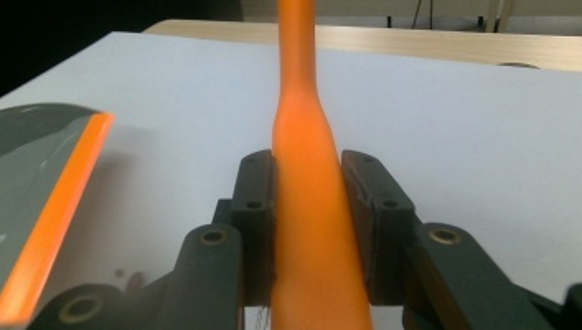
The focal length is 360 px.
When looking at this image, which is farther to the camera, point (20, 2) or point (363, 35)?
point (20, 2)

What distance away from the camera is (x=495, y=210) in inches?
7.87

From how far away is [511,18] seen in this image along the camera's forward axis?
1.230m

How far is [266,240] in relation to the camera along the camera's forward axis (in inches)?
3.01

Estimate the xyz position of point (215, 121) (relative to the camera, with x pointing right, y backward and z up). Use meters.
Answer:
(-0.067, -0.313, 0.039)

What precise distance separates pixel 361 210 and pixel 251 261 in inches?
1.08

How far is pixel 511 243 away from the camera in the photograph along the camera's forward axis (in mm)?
185

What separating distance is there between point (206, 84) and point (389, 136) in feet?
0.657

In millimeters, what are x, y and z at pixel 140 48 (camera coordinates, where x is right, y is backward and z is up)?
(-205, -477, 159)

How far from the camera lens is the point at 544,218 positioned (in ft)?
0.630

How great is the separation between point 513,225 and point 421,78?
0.506 feet

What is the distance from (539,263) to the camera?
0.575ft

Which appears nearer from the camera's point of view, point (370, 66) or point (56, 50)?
point (370, 66)

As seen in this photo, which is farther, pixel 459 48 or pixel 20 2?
pixel 20 2

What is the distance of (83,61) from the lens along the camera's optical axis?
0.481 metres

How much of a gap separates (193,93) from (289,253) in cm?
30.8

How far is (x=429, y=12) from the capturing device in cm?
128.4
